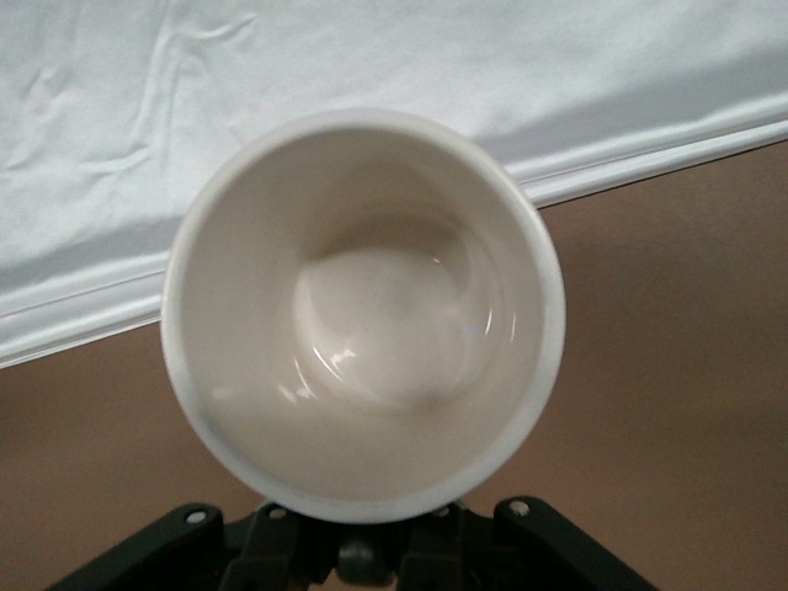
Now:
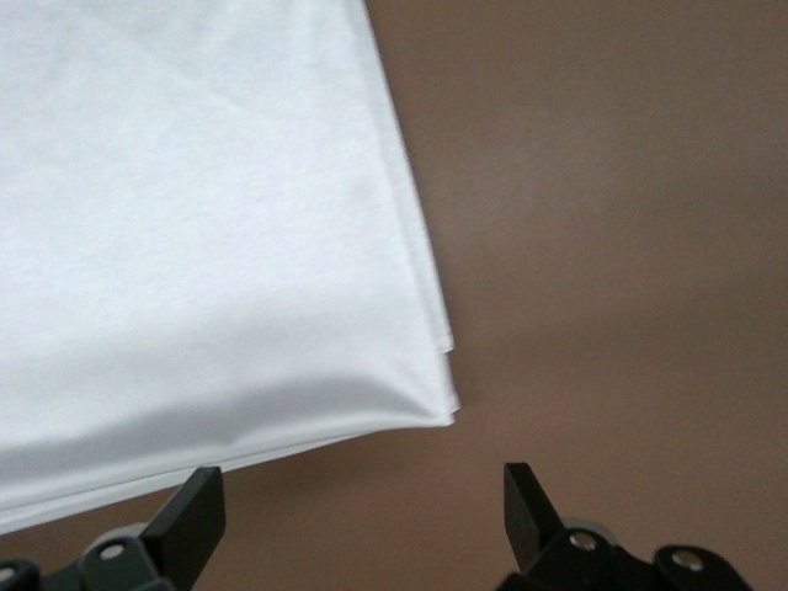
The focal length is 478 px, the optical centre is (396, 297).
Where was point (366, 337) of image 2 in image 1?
out of view
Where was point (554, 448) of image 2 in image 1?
out of view
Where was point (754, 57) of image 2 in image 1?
out of view
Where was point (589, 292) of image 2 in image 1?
out of view
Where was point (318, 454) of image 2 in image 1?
[770, 153]
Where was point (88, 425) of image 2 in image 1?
[525, 121]
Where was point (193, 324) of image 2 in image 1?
[637, 18]
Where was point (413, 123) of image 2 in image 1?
out of view
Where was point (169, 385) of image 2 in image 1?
[611, 78]
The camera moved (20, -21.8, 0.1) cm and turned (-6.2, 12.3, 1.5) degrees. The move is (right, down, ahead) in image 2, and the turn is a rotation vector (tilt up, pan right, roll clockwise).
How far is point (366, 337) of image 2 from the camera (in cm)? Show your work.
Same point in image 1: out of view, so can't triangulate
Depth ≈ 28.5 cm
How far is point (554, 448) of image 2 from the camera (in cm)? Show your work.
Same point in image 1: out of view, so can't triangulate
Depth ≈ 30.3 cm
